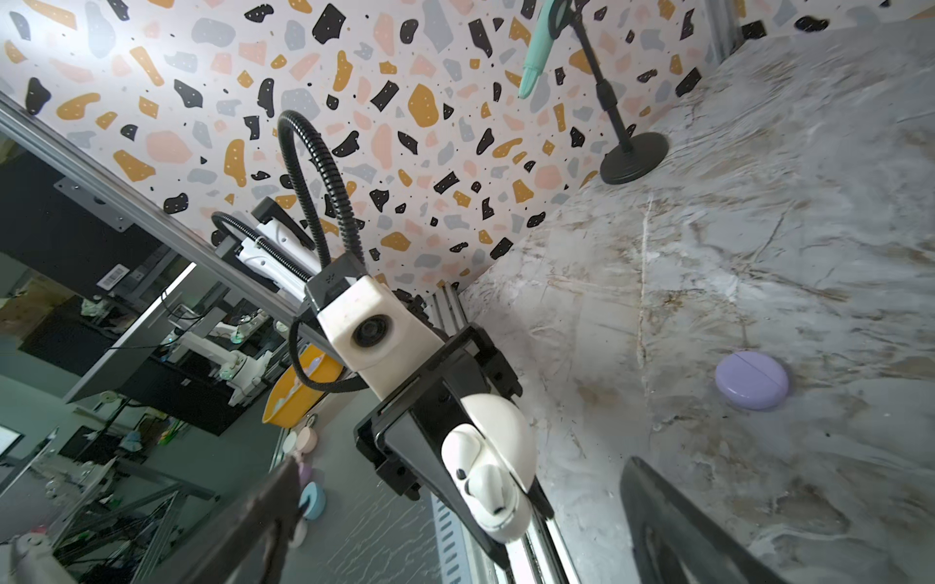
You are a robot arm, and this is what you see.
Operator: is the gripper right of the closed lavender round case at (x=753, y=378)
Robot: no
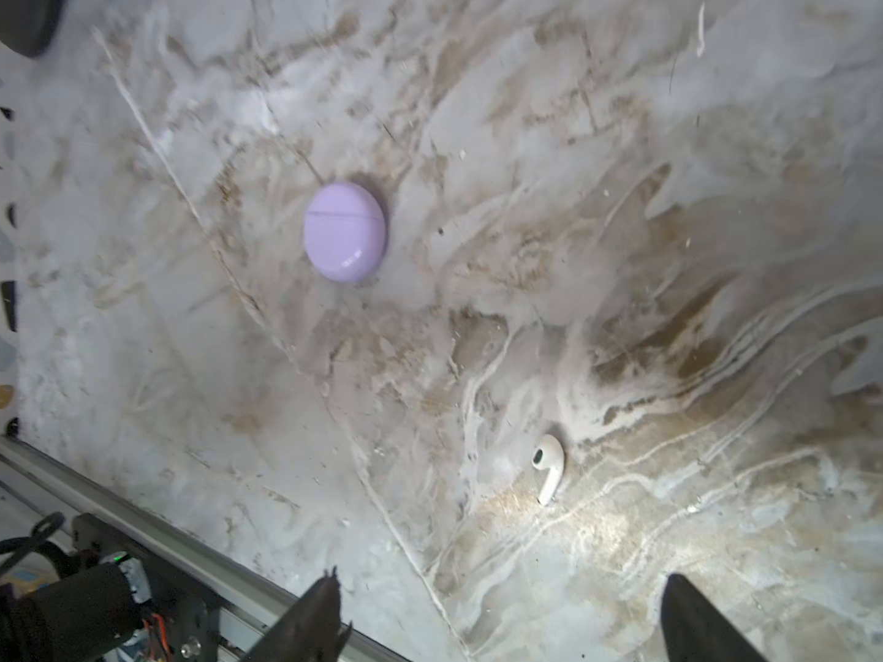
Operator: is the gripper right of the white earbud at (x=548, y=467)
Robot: no
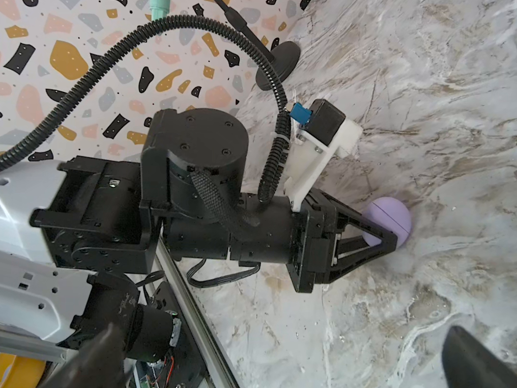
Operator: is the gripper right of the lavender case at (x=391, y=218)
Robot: no
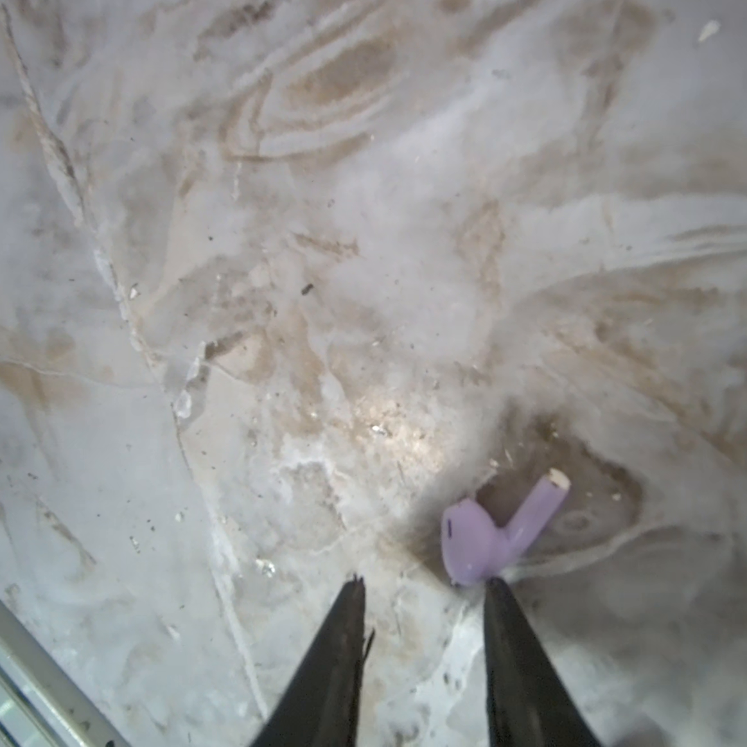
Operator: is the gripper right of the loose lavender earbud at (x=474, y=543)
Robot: no
